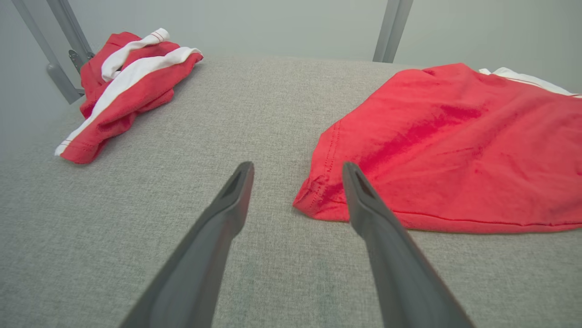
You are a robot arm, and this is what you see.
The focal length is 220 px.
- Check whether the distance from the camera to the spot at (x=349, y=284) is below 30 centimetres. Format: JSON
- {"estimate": true}
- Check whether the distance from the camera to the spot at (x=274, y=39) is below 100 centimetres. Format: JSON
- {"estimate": true}
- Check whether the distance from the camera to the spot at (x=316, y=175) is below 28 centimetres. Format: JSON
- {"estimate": true}
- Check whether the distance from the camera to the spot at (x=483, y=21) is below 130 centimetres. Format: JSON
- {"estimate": true}
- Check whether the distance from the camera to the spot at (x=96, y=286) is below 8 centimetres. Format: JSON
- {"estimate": false}
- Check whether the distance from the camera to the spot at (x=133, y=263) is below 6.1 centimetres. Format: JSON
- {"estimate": false}
